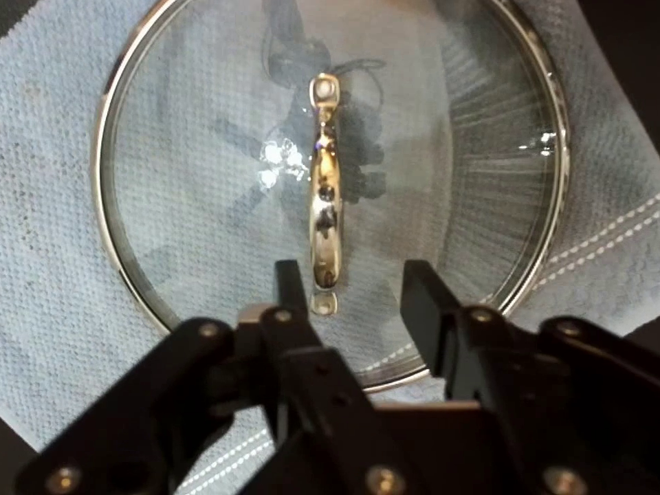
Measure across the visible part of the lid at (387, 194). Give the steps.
Real span: about 24.8 cm
Edges: (97, 194), (562, 194)
Span in the image = 562 - 97 = 465 px
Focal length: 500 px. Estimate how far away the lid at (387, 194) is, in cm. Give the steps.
Distance from the camera = focal length * real span / span in the image = 500 * 24.8 / 465 = 26.7 cm
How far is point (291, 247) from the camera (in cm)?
29.0
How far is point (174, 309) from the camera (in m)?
0.311
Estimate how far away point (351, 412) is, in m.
0.085
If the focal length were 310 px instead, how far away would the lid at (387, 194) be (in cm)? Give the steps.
Distance from the camera = focal length * real span / span in the image = 310 * 24.8 / 465 = 16.5 cm
